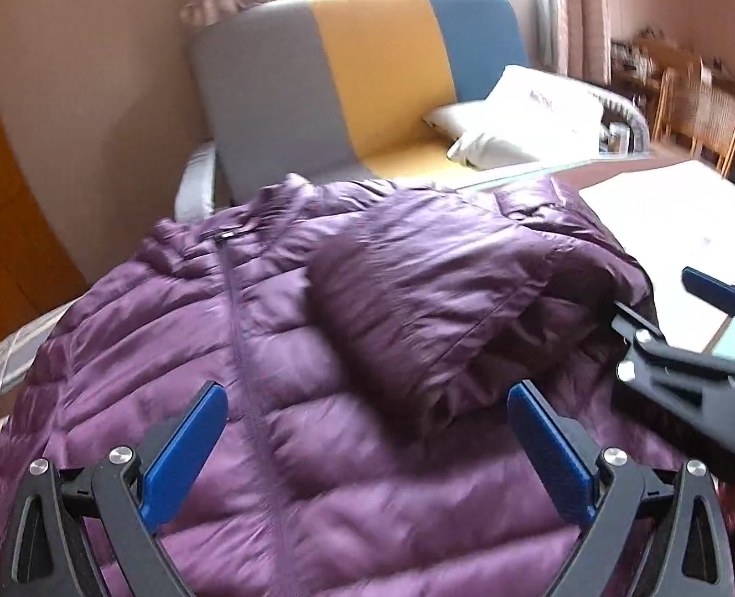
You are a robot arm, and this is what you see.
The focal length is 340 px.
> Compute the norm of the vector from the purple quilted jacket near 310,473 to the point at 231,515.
Around 4.7cm
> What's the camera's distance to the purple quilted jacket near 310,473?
Around 14.2cm
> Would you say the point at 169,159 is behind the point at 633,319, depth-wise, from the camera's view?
Yes
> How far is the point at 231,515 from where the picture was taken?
Around 13.0cm
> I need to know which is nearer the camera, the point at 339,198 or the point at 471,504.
The point at 471,504
